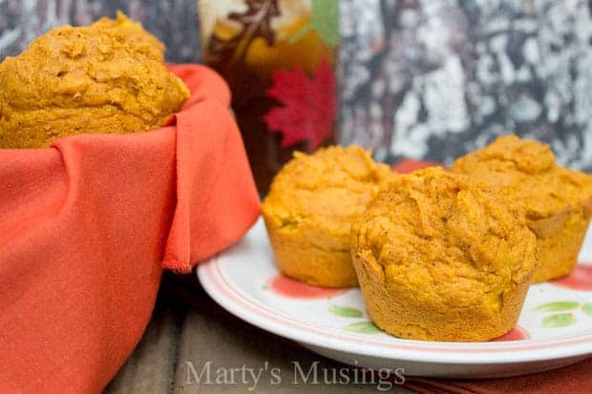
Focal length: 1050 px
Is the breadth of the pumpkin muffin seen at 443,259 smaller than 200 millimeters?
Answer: Yep.
